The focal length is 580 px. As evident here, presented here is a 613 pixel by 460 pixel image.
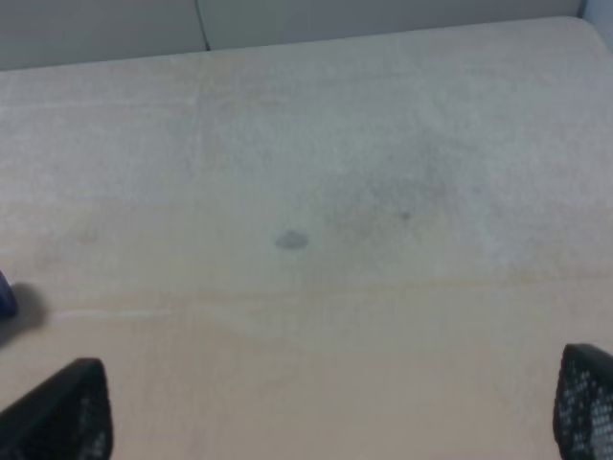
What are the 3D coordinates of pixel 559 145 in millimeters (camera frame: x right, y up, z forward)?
(225, 77, 526)

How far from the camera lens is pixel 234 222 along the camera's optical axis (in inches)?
19.08

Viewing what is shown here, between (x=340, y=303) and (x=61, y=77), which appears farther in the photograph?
(x=61, y=77)

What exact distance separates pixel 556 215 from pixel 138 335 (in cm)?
33.5

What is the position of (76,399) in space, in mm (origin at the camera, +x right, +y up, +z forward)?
(-38, -28, 98)

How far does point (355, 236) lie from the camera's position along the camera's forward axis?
1.535 ft

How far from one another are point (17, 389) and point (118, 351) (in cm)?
6.8

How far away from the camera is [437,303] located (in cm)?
42.1

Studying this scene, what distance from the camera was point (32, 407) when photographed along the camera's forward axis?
9.0 cm

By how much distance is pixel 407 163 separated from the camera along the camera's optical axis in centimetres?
52.2

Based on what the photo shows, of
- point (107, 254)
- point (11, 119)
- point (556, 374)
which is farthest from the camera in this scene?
point (11, 119)

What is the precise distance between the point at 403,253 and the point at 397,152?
0.387 feet

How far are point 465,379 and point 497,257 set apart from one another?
10.9cm

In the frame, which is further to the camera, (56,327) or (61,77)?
(61,77)

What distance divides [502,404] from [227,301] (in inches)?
7.90

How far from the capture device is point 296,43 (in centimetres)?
66.0

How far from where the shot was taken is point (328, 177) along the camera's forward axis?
0.515m

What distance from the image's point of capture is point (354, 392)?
380mm

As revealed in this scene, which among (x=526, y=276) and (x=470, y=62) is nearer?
(x=526, y=276)

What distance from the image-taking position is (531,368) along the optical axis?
385 millimetres

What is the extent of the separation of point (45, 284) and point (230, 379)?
6.77 inches

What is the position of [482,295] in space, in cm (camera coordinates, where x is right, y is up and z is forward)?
(12.6, -4.7, 42.4)

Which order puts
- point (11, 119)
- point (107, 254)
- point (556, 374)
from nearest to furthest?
1. point (556, 374)
2. point (107, 254)
3. point (11, 119)
